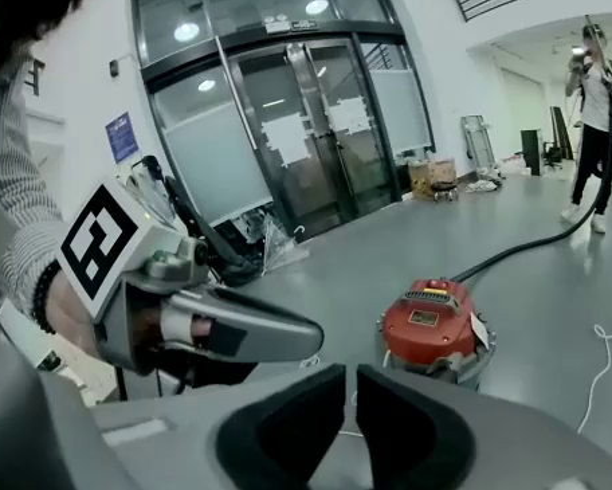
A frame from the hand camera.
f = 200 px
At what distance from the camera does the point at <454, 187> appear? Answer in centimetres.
Somewhere near 201.3 centimetres.
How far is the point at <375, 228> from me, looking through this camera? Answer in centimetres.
About 215.6 centimetres from the camera.
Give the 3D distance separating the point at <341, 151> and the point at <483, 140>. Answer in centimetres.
It comes to 251.7 centimetres.
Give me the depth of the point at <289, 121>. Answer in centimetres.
Depth: 223.7 centimetres.
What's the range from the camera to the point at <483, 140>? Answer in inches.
The depth is 94.6 inches.
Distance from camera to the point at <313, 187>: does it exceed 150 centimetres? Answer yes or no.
yes
